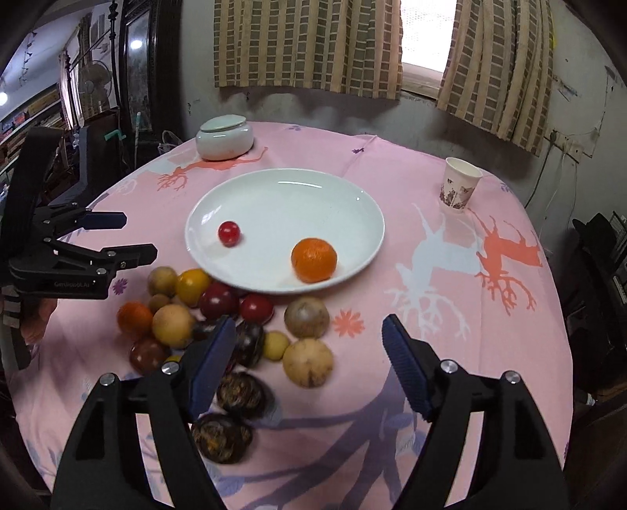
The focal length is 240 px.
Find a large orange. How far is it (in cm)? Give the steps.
Pixel: (314, 257)
Endpoints: (291, 260), (336, 260)
Size in the image = 336 - 291 = 45 px
True size ~ 4.5 cm
Depth = focal length * true size / size in the image = 240 * 4.5 / 45 = 24.0 cm
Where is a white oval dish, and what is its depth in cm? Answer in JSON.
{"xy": [277, 208], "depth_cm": 35.0}
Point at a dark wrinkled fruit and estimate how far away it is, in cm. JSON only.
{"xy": [240, 394], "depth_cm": 16.0}
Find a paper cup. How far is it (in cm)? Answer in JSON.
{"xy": [462, 176], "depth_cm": 31.7}
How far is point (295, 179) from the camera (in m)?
0.386
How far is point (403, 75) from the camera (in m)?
0.730
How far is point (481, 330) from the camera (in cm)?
21.2
